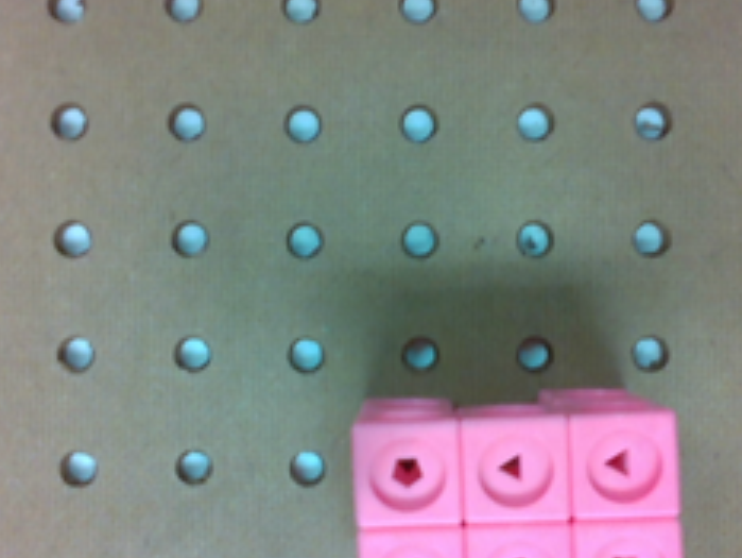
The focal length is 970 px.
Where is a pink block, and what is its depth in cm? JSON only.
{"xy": [517, 511], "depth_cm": 17.8}
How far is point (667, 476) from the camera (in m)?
0.177
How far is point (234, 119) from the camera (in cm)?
21.3
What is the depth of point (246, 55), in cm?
21.3
